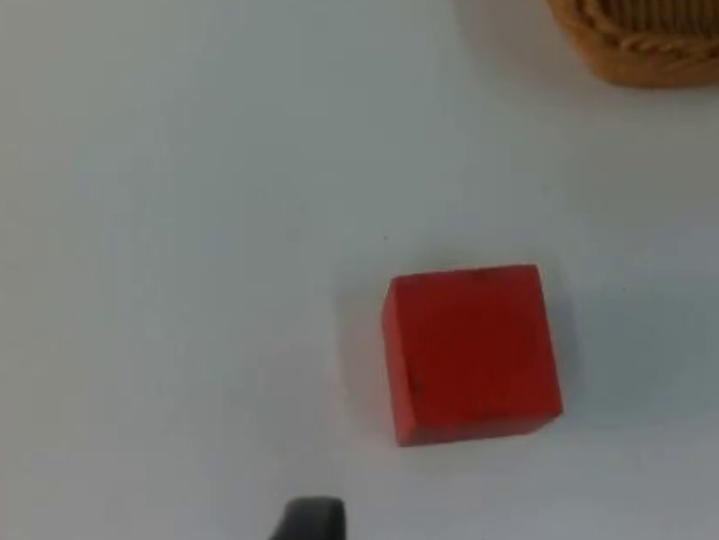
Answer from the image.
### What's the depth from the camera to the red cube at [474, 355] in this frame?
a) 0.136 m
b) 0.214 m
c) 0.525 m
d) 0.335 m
d) 0.335 m

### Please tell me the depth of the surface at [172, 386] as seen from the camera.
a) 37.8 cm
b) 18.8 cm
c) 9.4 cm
a) 37.8 cm

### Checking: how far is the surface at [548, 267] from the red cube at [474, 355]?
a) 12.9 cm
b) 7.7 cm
b) 7.7 cm

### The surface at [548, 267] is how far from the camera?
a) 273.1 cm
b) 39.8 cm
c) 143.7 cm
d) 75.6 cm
b) 39.8 cm

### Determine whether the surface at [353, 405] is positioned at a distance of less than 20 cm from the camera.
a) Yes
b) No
b) No

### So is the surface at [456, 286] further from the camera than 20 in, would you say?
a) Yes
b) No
b) No

